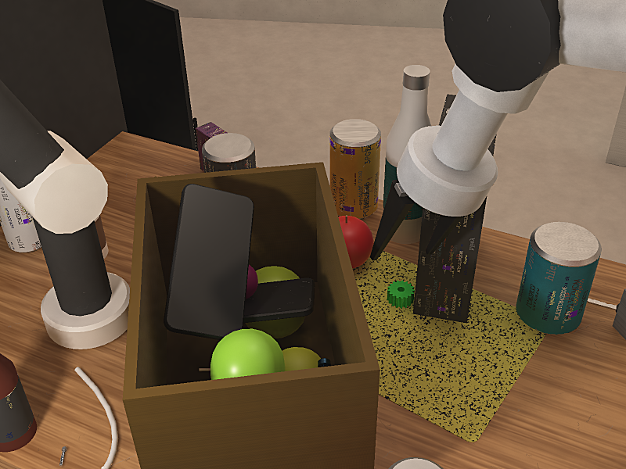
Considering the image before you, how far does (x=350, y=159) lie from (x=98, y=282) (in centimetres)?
34.4

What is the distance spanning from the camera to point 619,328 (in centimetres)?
86.2

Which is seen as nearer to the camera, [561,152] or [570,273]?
[570,273]

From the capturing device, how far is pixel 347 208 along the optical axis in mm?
1019

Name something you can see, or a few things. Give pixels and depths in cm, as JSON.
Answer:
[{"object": "phone", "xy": [210, 263], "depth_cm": 74.0}, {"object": "can", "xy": [557, 277], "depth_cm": 80.6}]

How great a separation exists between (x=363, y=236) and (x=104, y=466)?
0.39 meters

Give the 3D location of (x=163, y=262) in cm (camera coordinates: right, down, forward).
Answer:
(-17.2, 3.2, 88.0)

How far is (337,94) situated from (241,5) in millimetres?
884

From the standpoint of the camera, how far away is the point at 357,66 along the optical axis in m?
3.33

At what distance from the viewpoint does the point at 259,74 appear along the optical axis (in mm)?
3287

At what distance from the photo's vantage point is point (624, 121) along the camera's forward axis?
102.32 inches

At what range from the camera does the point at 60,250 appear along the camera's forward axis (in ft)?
2.59

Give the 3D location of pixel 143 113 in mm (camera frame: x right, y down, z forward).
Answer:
(-489, -349, 2212)

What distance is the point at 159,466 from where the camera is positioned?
64.2cm

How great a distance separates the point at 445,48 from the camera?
11.342ft

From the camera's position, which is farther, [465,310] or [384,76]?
[384,76]

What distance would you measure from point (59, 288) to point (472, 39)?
1.690ft

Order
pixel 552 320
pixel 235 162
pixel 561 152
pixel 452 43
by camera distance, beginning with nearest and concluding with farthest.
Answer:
pixel 452 43 < pixel 552 320 < pixel 235 162 < pixel 561 152
